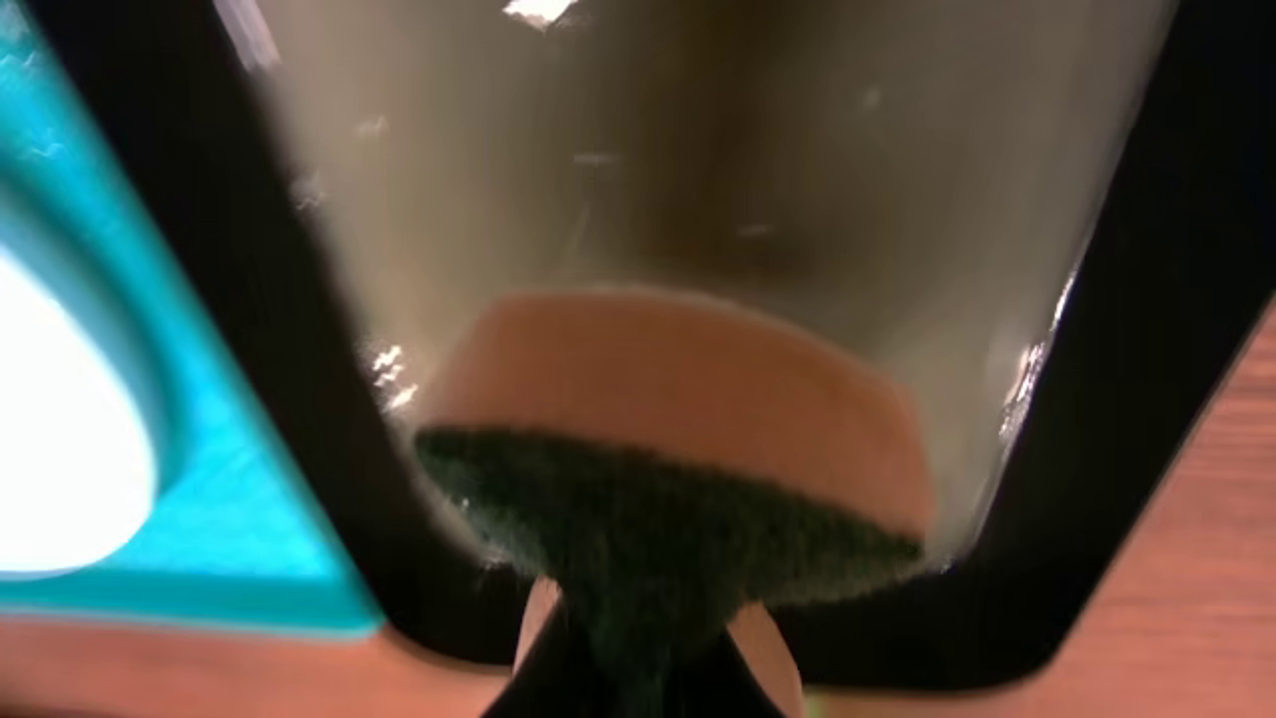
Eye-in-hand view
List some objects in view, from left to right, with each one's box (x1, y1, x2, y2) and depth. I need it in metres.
1. turquoise tray: [0, 0, 383, 634], 0.241 m
2. black tray: [30, 0, 1276, 690], 0.116 m

